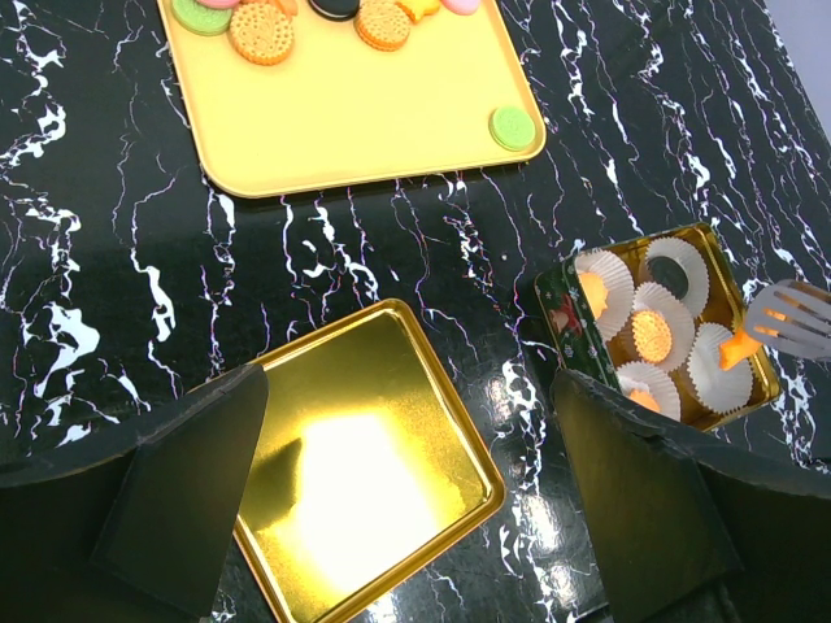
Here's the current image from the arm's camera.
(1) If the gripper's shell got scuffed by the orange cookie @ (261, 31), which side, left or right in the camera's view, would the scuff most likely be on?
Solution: Left
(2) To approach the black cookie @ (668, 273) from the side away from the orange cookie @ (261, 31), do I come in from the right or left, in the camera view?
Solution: Right
